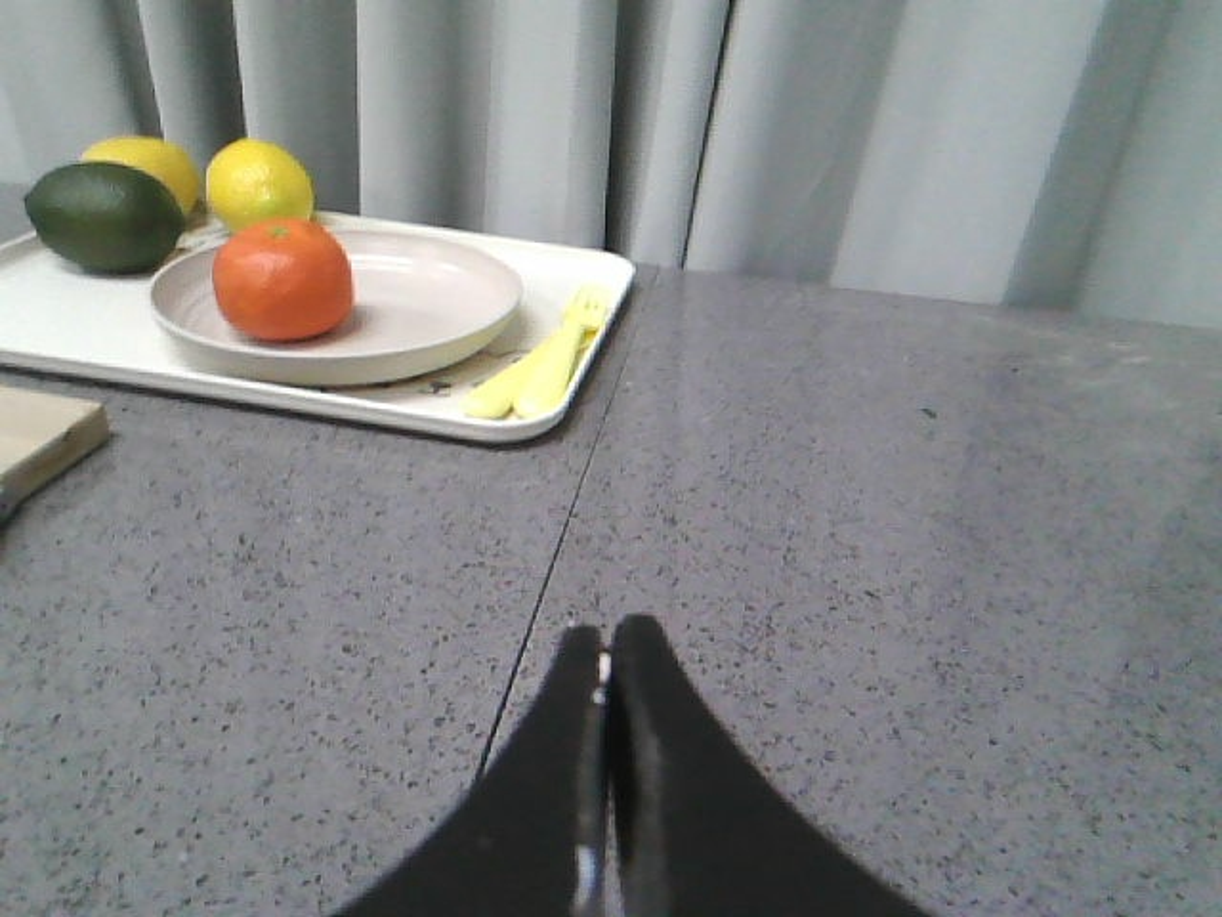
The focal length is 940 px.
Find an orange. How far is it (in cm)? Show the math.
Pixel: (281, 272)
Endpoints: (282, 218), (282, 341)
Size in the image = 341 - 218 = 123 px
Physical size ≈ 6.5 cm
Depth = focal length · physical size / size in the image = 940 · 6.5 / 123 = 49.7 cm
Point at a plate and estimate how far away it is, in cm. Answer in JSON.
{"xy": [434, 297], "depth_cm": 59.7}
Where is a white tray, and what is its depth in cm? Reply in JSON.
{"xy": [69, 323], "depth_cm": 52.5}
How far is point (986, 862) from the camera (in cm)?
26.4
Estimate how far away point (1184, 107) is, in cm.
61.6
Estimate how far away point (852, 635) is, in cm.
34.5
